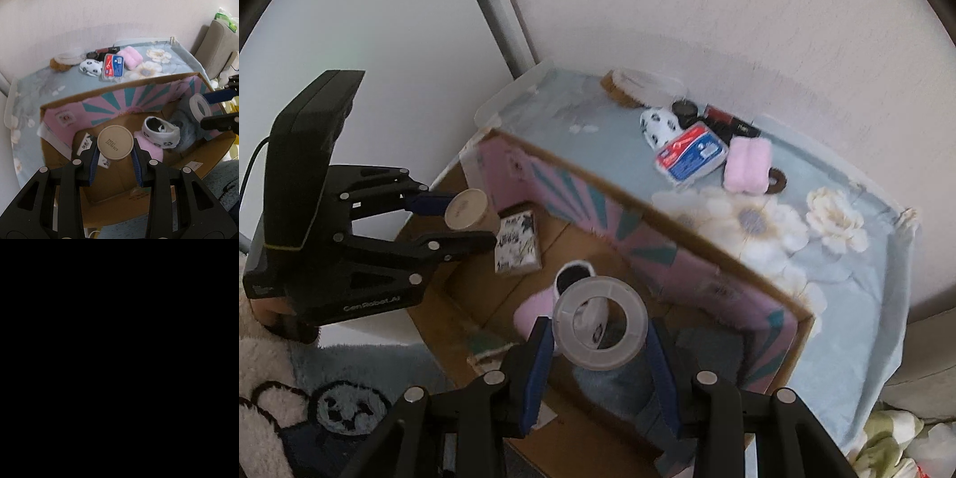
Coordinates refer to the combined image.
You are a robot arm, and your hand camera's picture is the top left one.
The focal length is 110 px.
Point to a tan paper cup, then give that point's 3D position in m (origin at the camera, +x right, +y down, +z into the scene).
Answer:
[115,140], at (-0.004, 0.020, 0.105)

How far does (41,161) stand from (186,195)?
0.854 feet

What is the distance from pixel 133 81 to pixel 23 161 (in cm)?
29.5

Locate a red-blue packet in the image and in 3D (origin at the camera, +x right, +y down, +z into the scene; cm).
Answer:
(113, 66), at (-1.5, -14.2, 27.6)

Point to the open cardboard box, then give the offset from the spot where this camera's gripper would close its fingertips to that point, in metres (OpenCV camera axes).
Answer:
[115,88], offset (-0.001, -0.081, 0.034)

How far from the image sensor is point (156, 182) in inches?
2.41

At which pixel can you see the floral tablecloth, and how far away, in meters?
(41,86), 0.256 meters

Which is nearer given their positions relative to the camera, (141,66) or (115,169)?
(115,169)

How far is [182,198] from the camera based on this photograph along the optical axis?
5.1 centimetres

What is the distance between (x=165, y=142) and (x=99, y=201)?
16.7 centimetres

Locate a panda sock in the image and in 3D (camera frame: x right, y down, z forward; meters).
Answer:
(161, 134), at (0.068, 0.023, 0.172)

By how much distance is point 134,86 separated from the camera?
174mm

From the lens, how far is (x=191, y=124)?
0.206 meters

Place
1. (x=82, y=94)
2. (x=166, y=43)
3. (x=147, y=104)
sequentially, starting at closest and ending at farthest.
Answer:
(x=82, y=94) → (x=147, y=104) → (x=166, y=43)

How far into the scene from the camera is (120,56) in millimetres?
284

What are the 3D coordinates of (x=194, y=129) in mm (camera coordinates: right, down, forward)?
(164, 21, 206)

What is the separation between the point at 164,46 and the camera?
364 millimetres

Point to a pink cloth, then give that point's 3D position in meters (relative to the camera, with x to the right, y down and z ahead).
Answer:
[151,148], at (0.059, 0.053, 0.194)

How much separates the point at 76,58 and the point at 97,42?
0.085 meters

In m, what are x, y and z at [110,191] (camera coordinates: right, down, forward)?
(-0.016, 0.137, 0.186)

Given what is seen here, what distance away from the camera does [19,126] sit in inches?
8.17

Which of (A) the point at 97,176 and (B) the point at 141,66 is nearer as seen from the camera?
(A) the point at 97,176

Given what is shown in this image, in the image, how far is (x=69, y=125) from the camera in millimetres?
191
